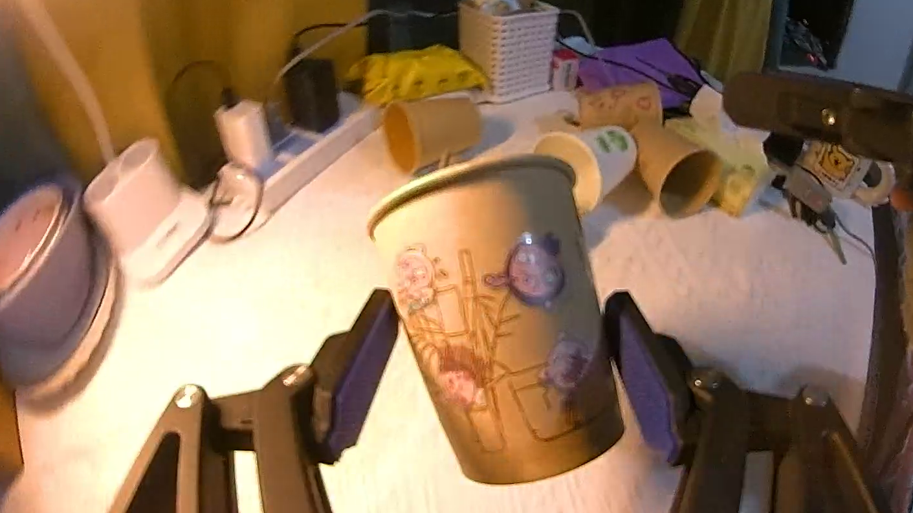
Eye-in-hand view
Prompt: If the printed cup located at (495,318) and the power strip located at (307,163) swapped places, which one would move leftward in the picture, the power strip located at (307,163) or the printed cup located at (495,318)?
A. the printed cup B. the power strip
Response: A. the printed cup

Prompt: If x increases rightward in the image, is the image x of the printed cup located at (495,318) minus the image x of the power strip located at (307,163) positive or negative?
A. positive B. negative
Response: A. positive

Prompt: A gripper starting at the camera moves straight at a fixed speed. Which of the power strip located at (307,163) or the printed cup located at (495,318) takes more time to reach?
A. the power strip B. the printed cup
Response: A. the power strip

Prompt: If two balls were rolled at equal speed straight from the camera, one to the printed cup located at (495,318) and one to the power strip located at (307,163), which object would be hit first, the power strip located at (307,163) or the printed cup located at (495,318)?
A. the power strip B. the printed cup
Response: B. the printed cup

